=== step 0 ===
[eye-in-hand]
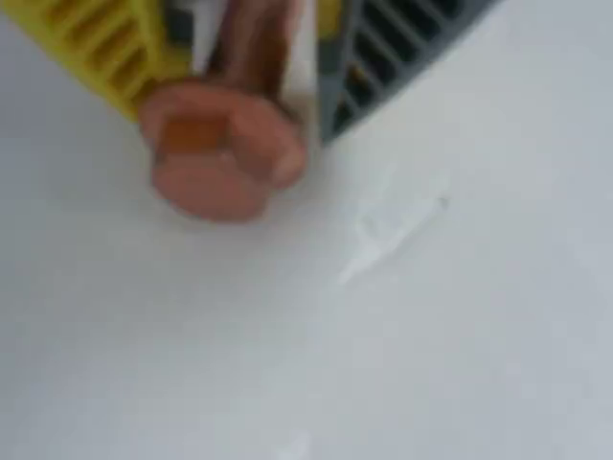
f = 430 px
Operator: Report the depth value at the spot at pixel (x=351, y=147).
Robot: 128mm.
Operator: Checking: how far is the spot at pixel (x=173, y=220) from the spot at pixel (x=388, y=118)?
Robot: 70mm.
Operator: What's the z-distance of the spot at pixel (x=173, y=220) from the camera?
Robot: 129mm.
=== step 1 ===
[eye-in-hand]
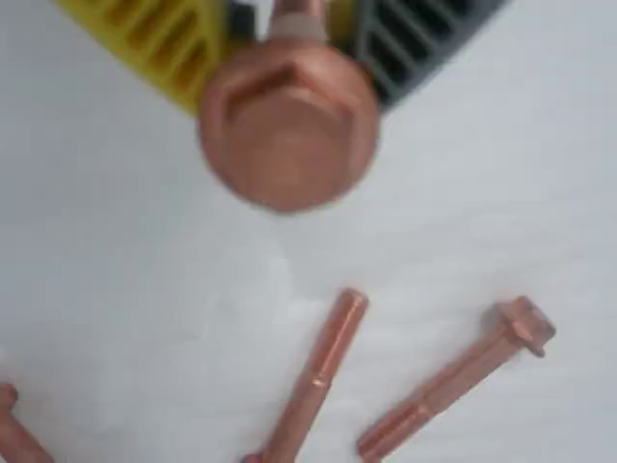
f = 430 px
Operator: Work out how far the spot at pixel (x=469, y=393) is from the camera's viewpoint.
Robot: 201mm.
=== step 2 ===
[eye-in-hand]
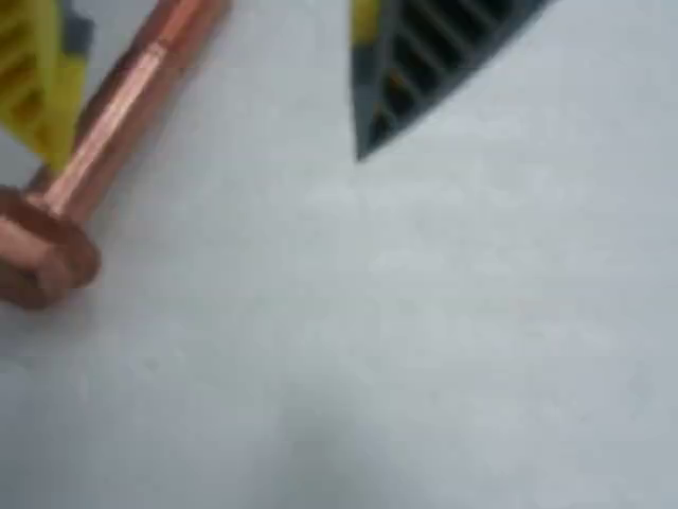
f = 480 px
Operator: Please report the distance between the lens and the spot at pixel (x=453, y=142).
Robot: 157mm.
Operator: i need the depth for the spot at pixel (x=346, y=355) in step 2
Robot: 183mm.
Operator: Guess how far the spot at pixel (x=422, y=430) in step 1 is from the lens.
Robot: 201mm.
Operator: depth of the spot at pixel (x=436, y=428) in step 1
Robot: 201mm.
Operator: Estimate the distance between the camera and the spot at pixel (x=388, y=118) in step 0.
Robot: 127mm.
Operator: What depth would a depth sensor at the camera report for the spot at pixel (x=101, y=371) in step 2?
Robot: 183mm.
